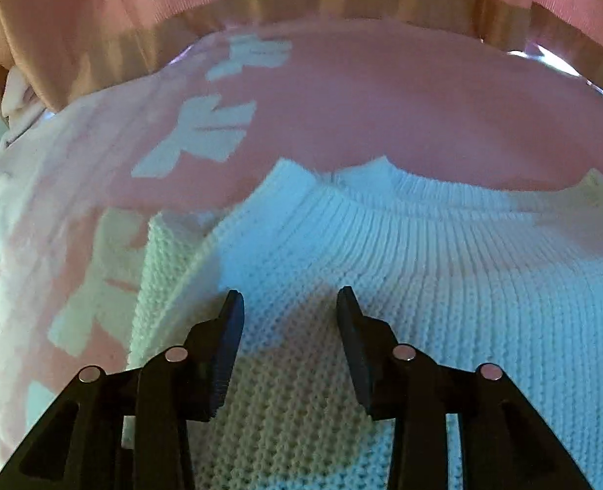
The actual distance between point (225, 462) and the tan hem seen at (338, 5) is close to 42.6 centimeters.
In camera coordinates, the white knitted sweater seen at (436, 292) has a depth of 12.5 centimeters.
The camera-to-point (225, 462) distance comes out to 8.3 centimeters.
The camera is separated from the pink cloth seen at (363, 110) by 22.7 centimeters.
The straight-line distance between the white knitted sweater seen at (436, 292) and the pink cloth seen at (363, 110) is 16.6 centimeters.
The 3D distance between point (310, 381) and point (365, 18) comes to 39.7 centimeters.
